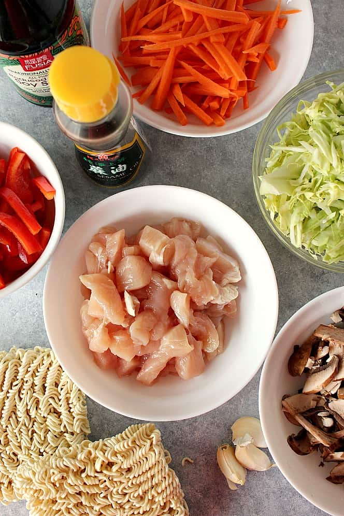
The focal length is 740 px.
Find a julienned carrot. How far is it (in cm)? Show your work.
Location: (195, 38)
Edge pixels: (143, 48), (245, 25)
Apparent size = √((245 − 143)² + (48 − 25)²) = 105 px
Actual size ≈ 7.2 cm
Distance = focal length × actual size / apparent size = 740 × 7.2 / 105 = 50.7 cm
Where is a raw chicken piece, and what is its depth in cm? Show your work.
Location: (188, 272)
Edge pixels: (174, 237), (205, 303)
Apparent size = √((205 − 174)² + (303 − 237)²) = 73 px
Actual size ≈ 5.1 cm
Distance = focal length × actual size / apparent size = 740 × 5.1 / 73 = 51.7 cm
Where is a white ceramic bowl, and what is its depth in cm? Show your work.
Location: (238, 330)
Edge pixels: (68, 233), (254, 374)
Apparent size = √((254 − 68)² + (374 − 233)²) = 233 px
Actual size ≈ 16.7 cm
Distance = focal length × actual size / apparent size = 740 × 16.7 / 233 = 53.0 cm
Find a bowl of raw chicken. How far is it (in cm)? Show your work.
Location: (161, 303)
Edge pixels: (87, 212), (236, 392)
Apparent size = √((236 − 87)² + (392 − 212)²) = 234 px
Actual size ≈ 16.6 cm
Distance = focal length × actual size / apparent size = 740 × 16.6 / 234 = 52.5 cm
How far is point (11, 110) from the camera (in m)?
0.574
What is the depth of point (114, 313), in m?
0.494
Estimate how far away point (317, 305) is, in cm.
53.9
